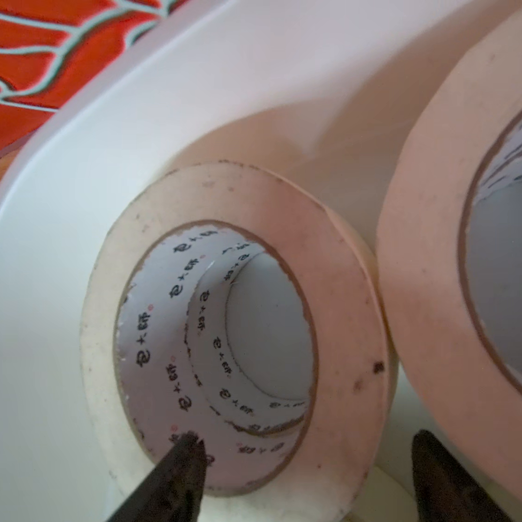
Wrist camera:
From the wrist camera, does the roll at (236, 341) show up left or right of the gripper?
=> left
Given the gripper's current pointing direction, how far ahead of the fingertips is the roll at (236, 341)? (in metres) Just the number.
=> 0.081
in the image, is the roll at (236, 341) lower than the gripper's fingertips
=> no
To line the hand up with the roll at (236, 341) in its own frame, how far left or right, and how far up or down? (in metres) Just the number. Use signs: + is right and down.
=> (-0.041, 0.025)
